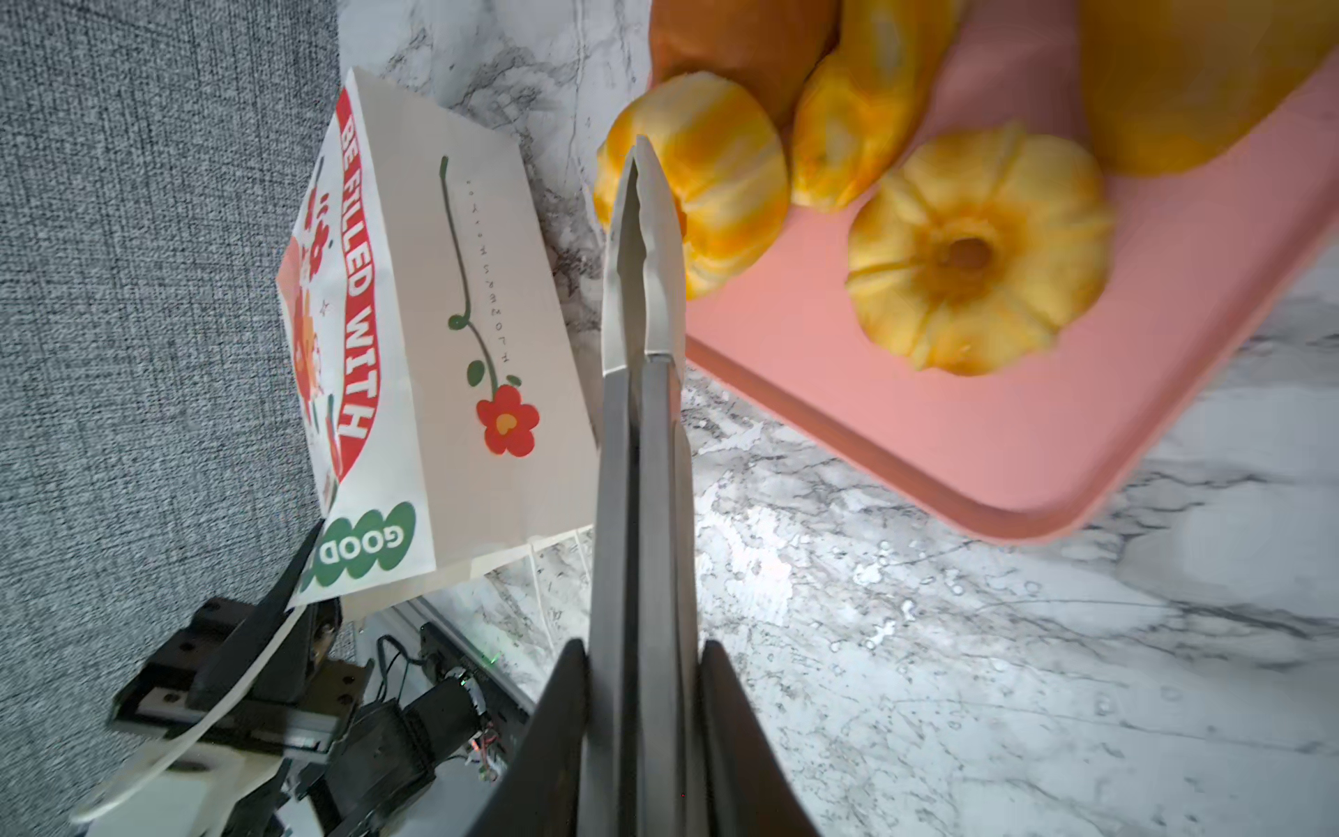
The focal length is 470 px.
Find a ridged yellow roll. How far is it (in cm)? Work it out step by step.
Location: (699, 117)
Edges: (621, 113), (773, 241)
Size in the image = sqrt((773 - 621)^2 + (241 - 113)^2) = 199 px
Real size ≈ 8.5 cm
Depth = focal length * real size / size in the image = 470 * 8.5 / 199 = 20.1 cm
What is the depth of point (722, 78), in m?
0.205
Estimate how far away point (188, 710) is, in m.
0.224
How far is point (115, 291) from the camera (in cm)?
45.1
